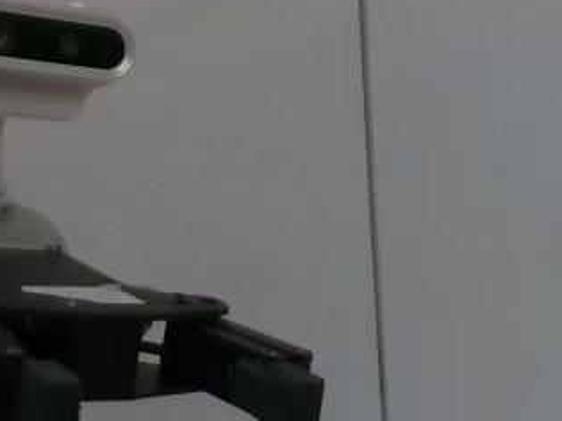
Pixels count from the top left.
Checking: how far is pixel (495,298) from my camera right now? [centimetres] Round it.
94 cm
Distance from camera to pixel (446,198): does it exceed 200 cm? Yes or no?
No
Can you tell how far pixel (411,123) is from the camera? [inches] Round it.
35 in
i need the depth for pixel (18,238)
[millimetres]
446 mm
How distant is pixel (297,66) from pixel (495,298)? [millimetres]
273 mm
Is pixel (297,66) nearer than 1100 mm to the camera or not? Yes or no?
Yes
